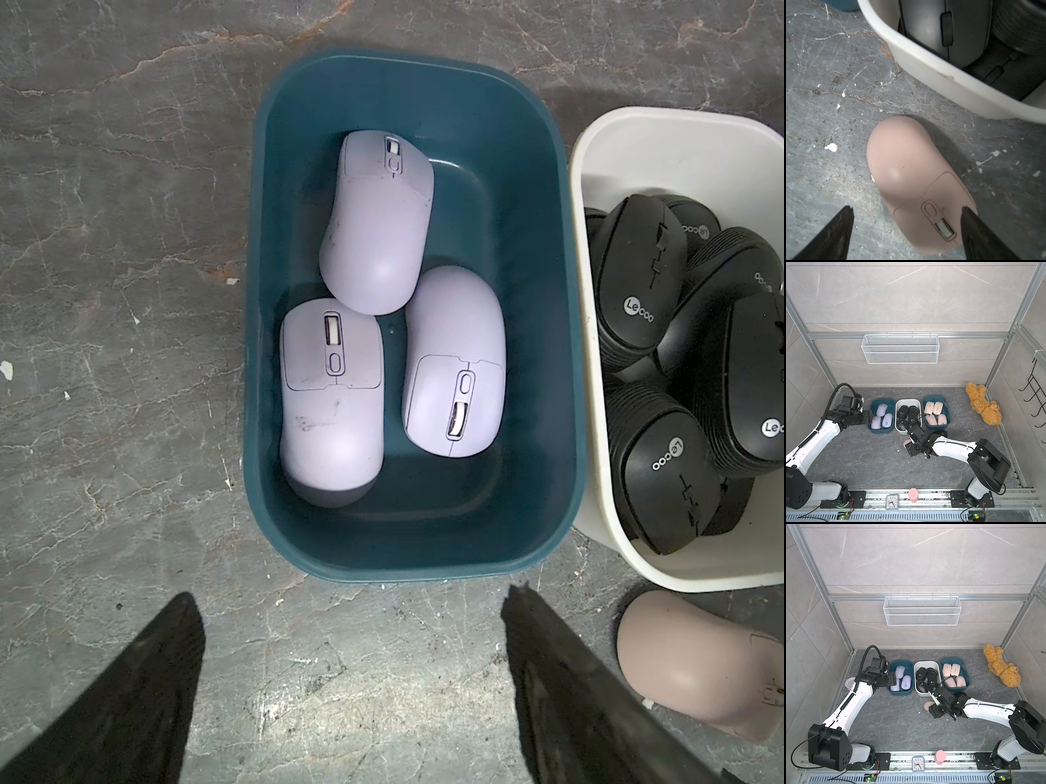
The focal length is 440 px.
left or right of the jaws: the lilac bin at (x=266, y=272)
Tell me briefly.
My answer: left.
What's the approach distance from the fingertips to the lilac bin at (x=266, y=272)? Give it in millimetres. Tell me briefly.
Around 151mm to go.
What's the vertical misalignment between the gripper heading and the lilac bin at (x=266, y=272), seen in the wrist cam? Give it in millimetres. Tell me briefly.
33mm up in the wrist view.
